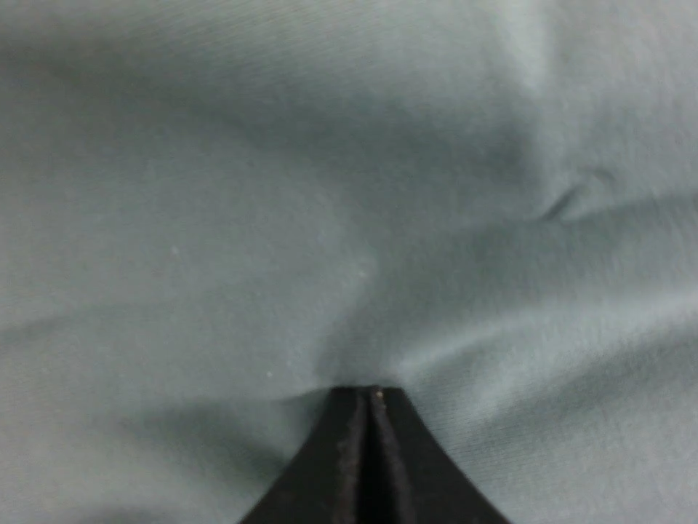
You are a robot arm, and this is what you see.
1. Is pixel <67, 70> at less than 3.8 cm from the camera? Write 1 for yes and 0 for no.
0
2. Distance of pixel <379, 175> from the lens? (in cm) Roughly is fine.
Roughly 9 cm.
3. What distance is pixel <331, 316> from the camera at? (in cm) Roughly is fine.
Roughly 10 cm.
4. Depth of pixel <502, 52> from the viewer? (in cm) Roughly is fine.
Roughly 9 cm.
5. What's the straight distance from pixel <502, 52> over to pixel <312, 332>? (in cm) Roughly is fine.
Roughly 5 cm.
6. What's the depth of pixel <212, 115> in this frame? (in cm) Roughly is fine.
Roughly 9 cm.
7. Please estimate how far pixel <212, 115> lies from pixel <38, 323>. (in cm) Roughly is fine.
Roughly 4 cm.
